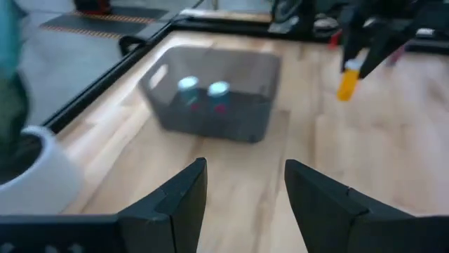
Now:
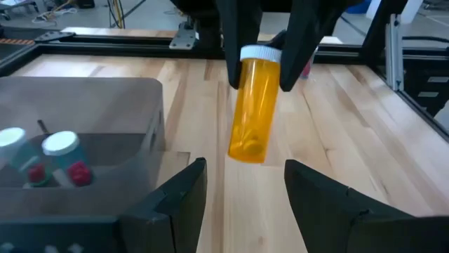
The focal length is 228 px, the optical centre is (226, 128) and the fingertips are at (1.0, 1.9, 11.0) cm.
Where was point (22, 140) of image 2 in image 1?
[195, 85]
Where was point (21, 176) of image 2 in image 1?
[185, 109]
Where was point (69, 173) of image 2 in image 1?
[215, 110]
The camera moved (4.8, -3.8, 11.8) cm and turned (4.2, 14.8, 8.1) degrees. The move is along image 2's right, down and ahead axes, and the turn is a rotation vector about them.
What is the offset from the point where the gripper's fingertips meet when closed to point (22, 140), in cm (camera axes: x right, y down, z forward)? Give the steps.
Same point in image 1: (195, 85)
Lens distortion: small
Without the rotation = (195, 85) rotated by (-4.2, -14.8, -8.1) degrees = (127, 109)
Shift in x = 127 - 22 = 105 px
Pixels from centre = 127 - 226 = -99 px
Depth = (focal length * move right - pixels from centre * move ahead) / shift = (228 * 4.8 - (-99) * 11.8) / 105 = (1094.4 - (-1168.2)) / 105 = 2262.6 / 105 = 21.5 cm
Right of the camera: about -19.6 cm
Down from the camera: about 1.2 cm
From the fingertips = (right, down, depth) - fingertips = (-19.6, 1.2, 21.5) - (1.0, 1.9, 11.0) = (-20.6, -0.7, 10.5) cm
If I closed now, would that point be between the fingertips? no
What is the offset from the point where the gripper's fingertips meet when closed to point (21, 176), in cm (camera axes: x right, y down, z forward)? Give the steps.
Same point in image 1: (185, 109)
Lens distortion: small
Without the rotation = (185, 109) rotated by (-4.2, -14.8, -8.1) degrees = (119, 136)
Shift in x = 119 - 21 = 98 px
Pixels from centre = 119 - 226 = -107 px
Depth = (focal length * move right - pixels from centre * move ahead) / shift = (228 * 4.8 - (-107) * 11.8) / 98 = (1094.4 - (-1262.6)) / 98 = 2357 / 98 = 24.1 cm
Right of the camera: about -22.0 cm
Down from the camera: about 5.1 cm
From the fingertips = (right, down, depth) - fingertips = (-22.0, 5.1, 24.1) - (1.0, 1.9, 11.0) = (-23.0, 3.2, 13.1) cm
If I closed now, would that point be between the fingertips? no
